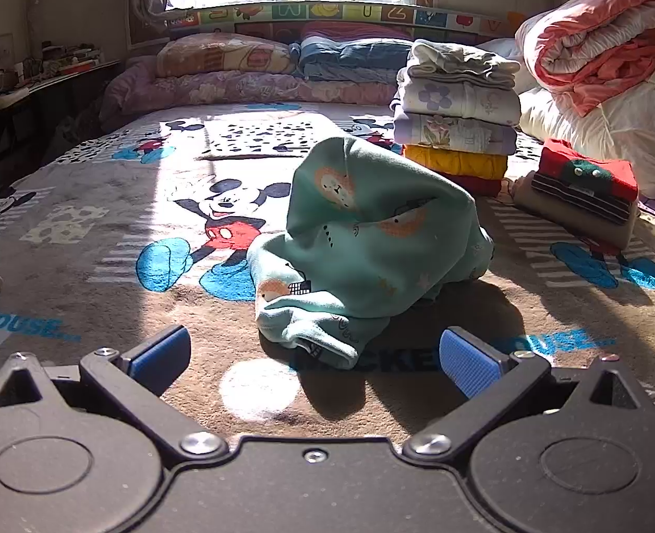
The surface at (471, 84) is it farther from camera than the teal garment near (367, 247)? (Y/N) Y
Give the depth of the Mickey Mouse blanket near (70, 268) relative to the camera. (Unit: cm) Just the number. 45.9
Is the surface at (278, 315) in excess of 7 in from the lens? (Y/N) Y
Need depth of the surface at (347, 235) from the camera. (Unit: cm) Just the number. 39.6
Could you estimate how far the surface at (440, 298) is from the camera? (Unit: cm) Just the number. 43.5
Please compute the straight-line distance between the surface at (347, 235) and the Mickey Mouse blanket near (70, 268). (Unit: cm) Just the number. 38.7
